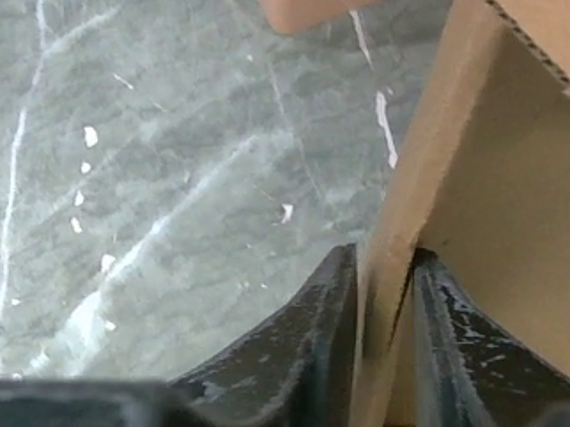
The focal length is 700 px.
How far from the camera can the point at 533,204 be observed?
15.3 cm

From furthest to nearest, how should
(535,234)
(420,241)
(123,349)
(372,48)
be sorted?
(372,48)
(123,349)
(535,234)
(420,241)

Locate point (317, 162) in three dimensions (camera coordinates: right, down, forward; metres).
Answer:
(0.012, -0.018, 0.247)

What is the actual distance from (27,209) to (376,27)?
0.137m

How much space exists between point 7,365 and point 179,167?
82 millimetres

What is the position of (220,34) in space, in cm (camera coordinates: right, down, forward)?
(-2.3, -6.5, 25.5)

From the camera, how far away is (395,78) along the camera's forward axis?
253 millimetres

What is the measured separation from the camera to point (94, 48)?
0.830ft

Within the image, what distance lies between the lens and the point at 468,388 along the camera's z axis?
75 millimetres

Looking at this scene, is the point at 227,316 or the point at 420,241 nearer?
the point at 420,241

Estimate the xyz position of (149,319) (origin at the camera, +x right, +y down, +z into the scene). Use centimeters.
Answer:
(-4.3, 3.4, 23.6)

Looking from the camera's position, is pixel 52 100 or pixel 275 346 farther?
pixel 52 100

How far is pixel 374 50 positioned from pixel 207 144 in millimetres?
70

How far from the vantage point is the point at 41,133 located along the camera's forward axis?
0.810 ft

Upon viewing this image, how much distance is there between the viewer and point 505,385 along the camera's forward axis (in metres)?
0.075

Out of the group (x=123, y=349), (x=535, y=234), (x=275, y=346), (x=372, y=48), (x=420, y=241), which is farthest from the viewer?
(x=372, y=48)

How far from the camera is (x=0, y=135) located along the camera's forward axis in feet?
0.808

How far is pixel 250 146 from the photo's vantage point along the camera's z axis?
247mm

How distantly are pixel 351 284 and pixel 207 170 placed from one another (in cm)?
12.8

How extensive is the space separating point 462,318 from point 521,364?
0.018 metres

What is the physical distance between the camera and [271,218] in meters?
0.243

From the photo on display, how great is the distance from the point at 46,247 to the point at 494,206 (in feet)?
0.505
